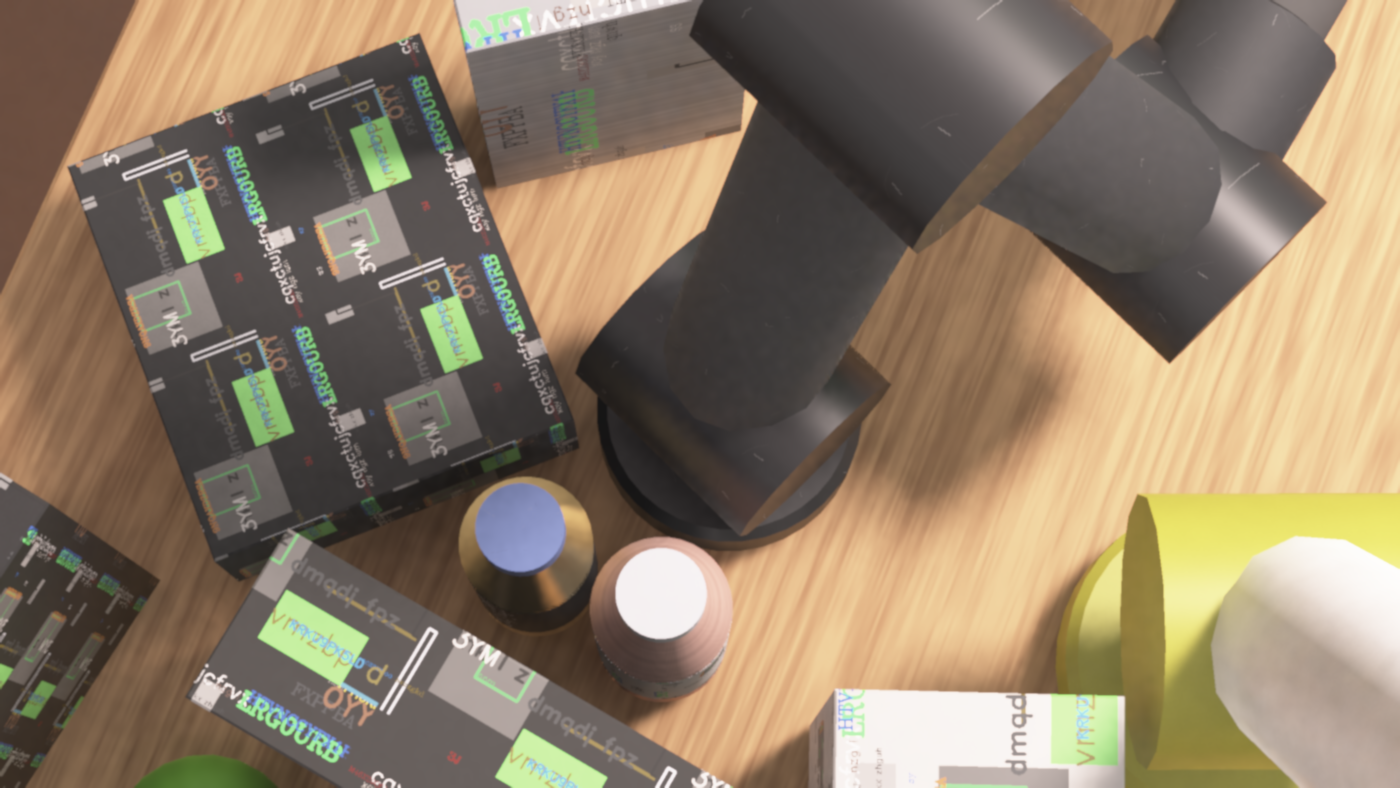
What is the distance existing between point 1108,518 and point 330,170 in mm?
323

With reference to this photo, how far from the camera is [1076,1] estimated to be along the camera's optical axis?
1.13m

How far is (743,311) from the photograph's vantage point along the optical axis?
88.0cm

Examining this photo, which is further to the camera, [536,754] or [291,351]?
[291,351]

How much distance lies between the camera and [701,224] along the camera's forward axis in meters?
1.11

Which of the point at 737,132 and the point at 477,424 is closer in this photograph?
the point at 477,424

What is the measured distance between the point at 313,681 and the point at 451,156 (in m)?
0.25

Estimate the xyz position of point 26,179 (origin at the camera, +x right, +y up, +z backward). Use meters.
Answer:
(-0.416, 0.132, -1.766)

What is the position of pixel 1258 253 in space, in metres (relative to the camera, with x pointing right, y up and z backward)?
(0.181, 0.045, -0.925)

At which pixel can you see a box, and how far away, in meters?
(324,307), 1.044 meters

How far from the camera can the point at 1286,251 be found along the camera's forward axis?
3.662 feet

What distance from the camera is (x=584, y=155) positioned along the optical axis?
1100 millimetres

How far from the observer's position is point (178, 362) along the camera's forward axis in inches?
40.94

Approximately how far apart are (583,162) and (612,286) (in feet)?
0.16

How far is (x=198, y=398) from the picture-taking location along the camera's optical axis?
3.404 ft

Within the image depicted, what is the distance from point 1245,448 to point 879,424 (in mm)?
141

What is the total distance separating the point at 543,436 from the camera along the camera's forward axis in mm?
1044

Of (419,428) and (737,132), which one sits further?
(737,132)
